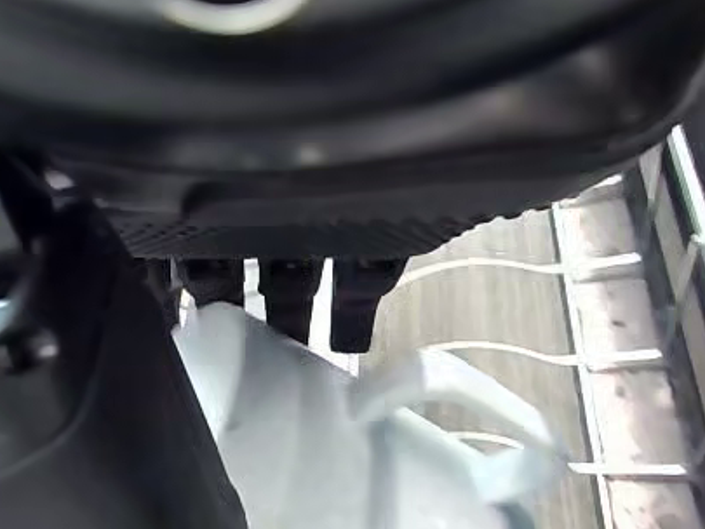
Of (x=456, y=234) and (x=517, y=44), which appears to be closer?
(x=517, y=44)

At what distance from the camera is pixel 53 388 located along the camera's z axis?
0.145 ft

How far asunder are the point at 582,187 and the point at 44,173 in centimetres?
6.4

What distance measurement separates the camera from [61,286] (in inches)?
1.88

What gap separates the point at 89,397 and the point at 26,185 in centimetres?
2.2

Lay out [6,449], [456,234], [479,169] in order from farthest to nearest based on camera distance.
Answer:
[456,234] → [479,169] → [6,449]

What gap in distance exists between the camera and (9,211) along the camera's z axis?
0.046m

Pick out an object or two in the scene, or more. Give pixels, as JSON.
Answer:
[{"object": "pale mug", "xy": [369, 517]}]

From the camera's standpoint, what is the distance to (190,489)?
6.2 cm

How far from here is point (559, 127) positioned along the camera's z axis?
2.33 inches

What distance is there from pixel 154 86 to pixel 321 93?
0.015m

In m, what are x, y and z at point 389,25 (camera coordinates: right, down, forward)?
(0.003, -0.021, 0.048)

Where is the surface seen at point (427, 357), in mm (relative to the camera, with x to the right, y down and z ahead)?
(18, 23, 129)

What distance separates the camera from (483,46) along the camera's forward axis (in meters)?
0.051

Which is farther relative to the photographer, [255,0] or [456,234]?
[456,234]

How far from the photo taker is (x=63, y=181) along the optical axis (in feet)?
0.177

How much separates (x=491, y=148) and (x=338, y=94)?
0.061ft

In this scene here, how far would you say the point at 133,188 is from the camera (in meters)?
0.058
